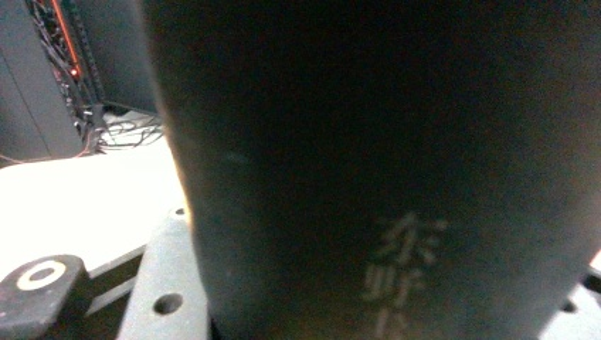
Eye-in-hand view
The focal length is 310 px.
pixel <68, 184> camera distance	30 centimetres
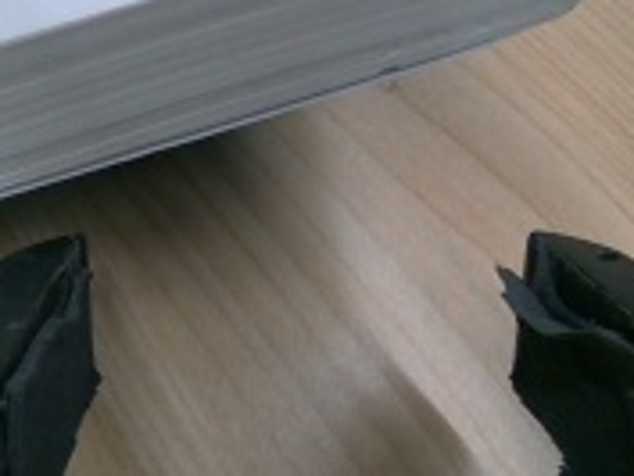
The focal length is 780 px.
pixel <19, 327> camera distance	7 centimetres
